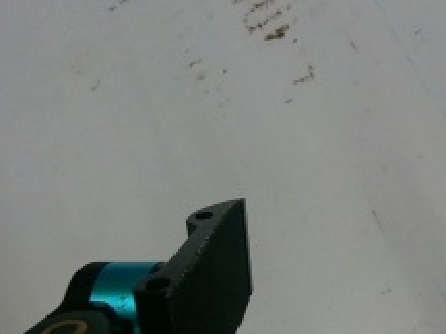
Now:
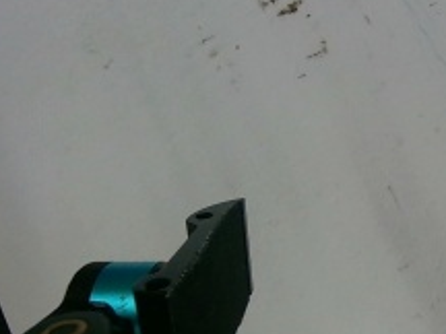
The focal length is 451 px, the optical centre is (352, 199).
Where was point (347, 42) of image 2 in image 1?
[334, 68]
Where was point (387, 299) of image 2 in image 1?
[370, 322]
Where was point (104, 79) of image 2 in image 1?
[91, 101]
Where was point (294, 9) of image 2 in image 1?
[281, 34]
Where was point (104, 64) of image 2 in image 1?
[91, 86]
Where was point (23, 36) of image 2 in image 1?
[10, 55]
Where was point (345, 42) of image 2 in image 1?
[332, 68]
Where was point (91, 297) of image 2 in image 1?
on the gripper
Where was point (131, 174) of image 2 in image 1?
[118, 196]
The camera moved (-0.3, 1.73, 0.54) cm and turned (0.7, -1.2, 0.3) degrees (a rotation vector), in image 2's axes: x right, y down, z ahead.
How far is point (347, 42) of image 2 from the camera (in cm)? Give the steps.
Same point in image 1: (334, 68)
Lens distortion: small
Corrected for the turn = (334, 68) rotated by (-0.7, 1.2, -0.3) degrees = (343, 74)
Disparity in y = 74 - 42 = 32 px
Pixels from centre = 74 - 199 = -125 px
Depth = (focal length * move down - pixels from centre * move ahead) / disparity = (451 * 1.73 - (-125) * 0.54) / 32 = (780.23 - (-67.5)) / 32 = 847.73 / 32 = 26.5 cm
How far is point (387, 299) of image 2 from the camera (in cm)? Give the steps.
Same point in image 1: (370, 322)
Lens distortion: small
Corrected for the turn = (370, 322) rotated by (-0.7, 1.2, -0.3) degrees = (380, 328)
Disparity in y = 328 - 299 = 29 px
Pixels from centre = 328 - 199 = 129 px
Depth = (focal length * move down - pixels from centre * move ahead) / disparity = (451 * 1.73 - 129 * 0.54) / 29 = (780.23 - 69.66) / 29 = 710.57 / 29 = 24.5 cm
